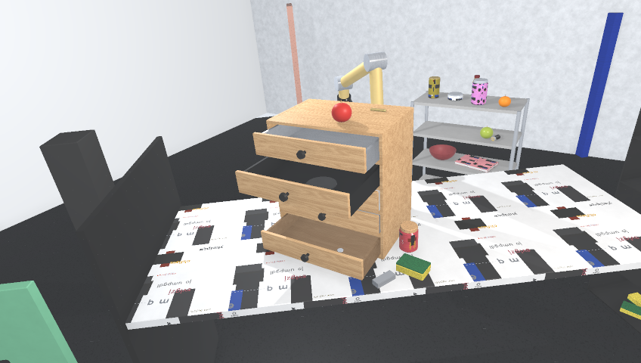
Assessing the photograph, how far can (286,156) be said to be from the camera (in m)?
1.218

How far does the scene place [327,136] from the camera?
1.376m

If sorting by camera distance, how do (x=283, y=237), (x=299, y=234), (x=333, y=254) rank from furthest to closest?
(x=299, y=234) → (x=283, y=237) → (x=333, y=254)

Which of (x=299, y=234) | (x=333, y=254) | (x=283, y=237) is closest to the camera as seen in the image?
(x=333, y=254)

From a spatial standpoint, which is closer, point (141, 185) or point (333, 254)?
point (333, 254)

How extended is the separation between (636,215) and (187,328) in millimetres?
1815

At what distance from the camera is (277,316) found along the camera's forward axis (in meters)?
2.263

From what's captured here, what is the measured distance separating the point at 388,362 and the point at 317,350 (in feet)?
1.201

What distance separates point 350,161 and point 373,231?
0.293m

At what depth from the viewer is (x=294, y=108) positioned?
142.0 cm

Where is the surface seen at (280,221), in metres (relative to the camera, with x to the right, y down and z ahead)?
(-0.150, 0.148, 1.453)

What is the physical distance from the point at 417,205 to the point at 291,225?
0.525 m

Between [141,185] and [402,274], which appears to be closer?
[402,274]

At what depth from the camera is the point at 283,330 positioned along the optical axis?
2171 mm

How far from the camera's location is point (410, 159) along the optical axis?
4.524 ft

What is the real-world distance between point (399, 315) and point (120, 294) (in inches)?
60.17

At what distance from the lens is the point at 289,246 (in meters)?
1.330

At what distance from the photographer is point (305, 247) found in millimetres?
1291

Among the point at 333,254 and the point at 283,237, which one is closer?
the point at 333,254

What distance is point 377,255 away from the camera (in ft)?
4.291

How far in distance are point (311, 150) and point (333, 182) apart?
0.477 feet

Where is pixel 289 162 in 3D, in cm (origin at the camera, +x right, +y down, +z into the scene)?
(-11.1, -7.0, 142.1)

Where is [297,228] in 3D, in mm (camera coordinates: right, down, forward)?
(-89, 179, 1508)
